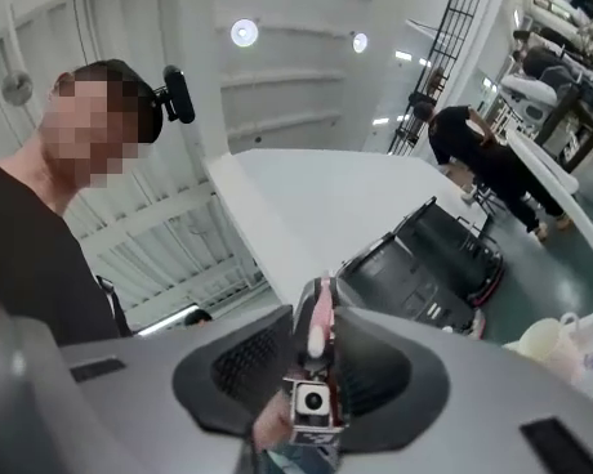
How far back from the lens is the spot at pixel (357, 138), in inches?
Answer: Its depth is about 263.8 in.
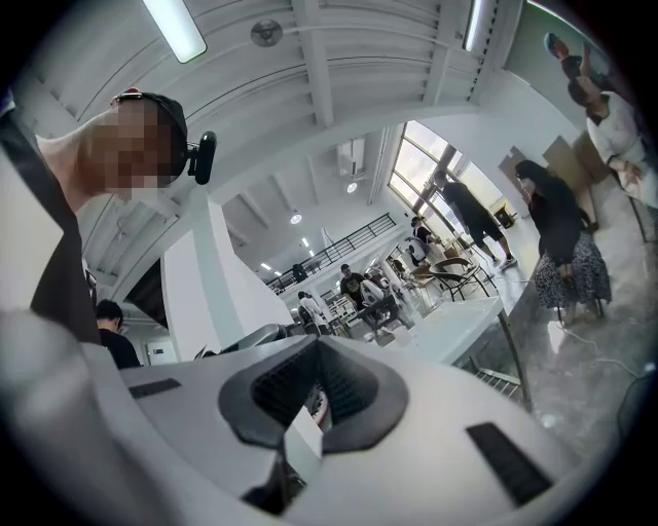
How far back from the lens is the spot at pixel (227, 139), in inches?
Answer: Its depth is about 43.1 in.
